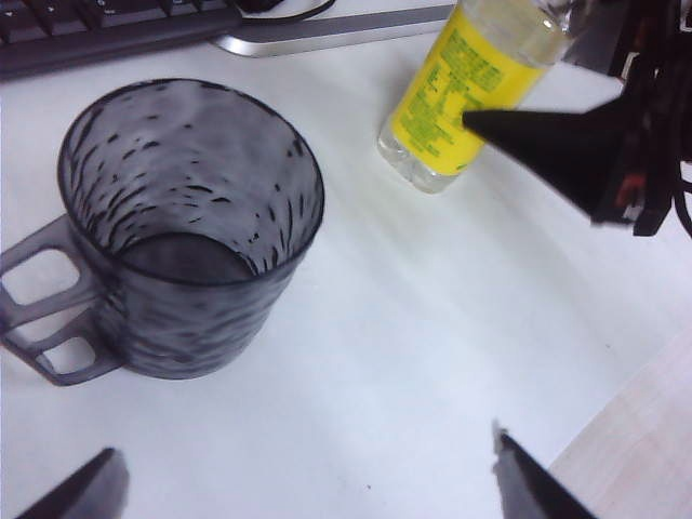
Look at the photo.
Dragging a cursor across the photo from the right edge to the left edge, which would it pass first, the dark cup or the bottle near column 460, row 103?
The bottle
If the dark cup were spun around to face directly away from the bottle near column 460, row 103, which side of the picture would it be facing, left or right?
Left
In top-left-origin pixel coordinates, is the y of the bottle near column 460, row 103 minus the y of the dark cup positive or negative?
Negative
